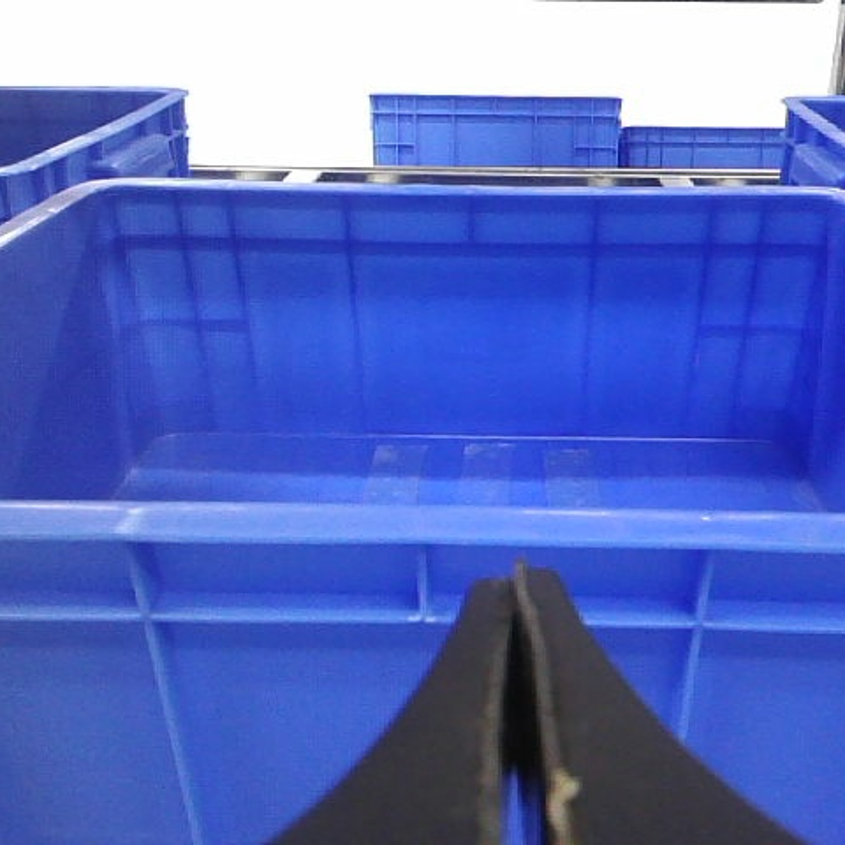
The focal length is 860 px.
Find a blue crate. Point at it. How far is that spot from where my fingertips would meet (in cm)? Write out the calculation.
Where the fingertips would meet: pixel (515, 638), depth ≈ 11.7 cm
Blue crate: pixel (419, 127), depth ≈ 135.7 cm
Forward = object depth - fingertip depth = 135.7 - 11.7 = 124.0 cm
Right of the fingertips ≈ -14.3 cm
Down from the fingertips ≈ -46.6 cm
Straight-line distance = √(forward² + right² + down²) = √(124.0² + (-14.3)² + (-46.6)²) = 133.2 cm
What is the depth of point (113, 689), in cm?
22.6
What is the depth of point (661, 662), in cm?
22.1
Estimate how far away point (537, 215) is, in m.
0.467
